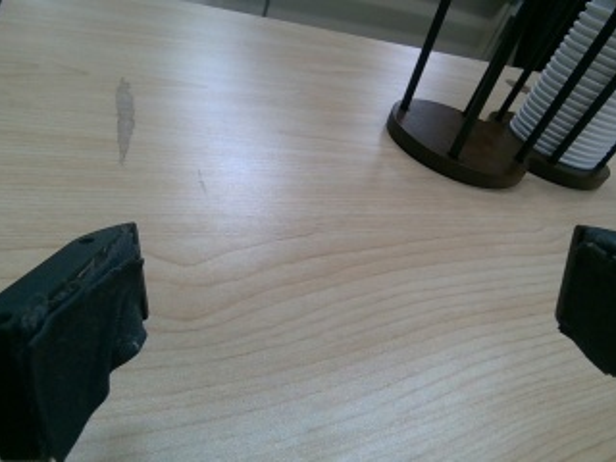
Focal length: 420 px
1. Judging from the image, how far is point (389, 20) from point (480, 131)?
A. 17.0 centimetres
B. 74.1 centimetres
C. 154.8 centimetres
D. 35.5 centimetres
C
2. Does the camera see point (258, 139) at a greater distance than point (480, 131)?
A. Yes
B. No
B
3. Which is closest to the camera between point (214, 203) and point (601, 160)?
A. point (601, 160)
B. point (214, 203)
B
